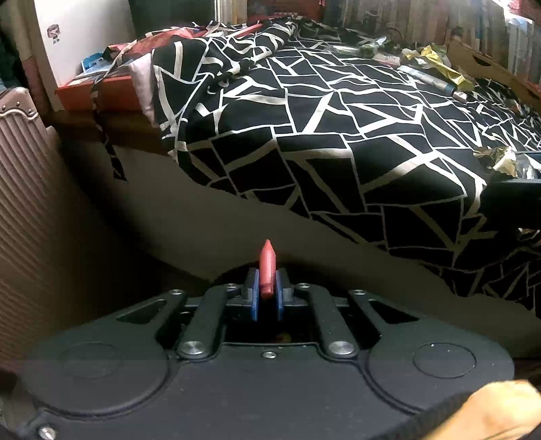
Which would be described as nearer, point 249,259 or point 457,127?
point 457,127

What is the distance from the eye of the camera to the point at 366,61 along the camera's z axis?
406 mm

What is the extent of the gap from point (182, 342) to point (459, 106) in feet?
1.583

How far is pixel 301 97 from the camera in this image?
0.284 m

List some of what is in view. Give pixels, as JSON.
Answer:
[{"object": "red crayon", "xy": [266, 270]}]

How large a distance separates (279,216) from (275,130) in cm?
17.1

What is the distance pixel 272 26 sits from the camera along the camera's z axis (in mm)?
420

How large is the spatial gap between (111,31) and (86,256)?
51.4 cm

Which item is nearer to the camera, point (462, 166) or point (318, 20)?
point (462, 166)

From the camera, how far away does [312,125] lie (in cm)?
24.9

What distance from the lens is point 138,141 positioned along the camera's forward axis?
1.075 feet

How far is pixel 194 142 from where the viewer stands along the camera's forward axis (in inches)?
10.29

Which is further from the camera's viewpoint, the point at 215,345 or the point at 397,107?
the point at 397,107

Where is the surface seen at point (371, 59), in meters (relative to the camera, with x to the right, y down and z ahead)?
(0.211, -0.316, 0.419)

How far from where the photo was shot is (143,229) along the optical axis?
617 mm

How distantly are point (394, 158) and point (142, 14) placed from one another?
580 millimetres

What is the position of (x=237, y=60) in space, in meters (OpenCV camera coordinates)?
(-0.047, -0.231, 0.329)

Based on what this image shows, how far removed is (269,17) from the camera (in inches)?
22.75
